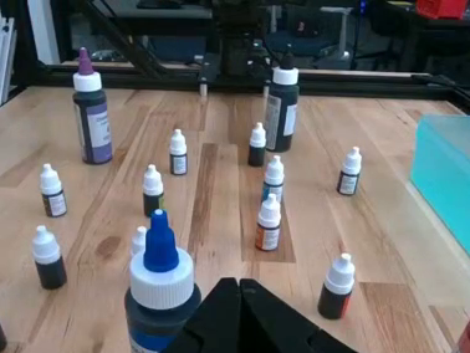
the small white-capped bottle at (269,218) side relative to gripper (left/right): right
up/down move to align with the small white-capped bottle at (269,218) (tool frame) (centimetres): down: 5.1
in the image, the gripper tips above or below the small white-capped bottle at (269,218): below
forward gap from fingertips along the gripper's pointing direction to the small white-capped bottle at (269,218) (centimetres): 20.5
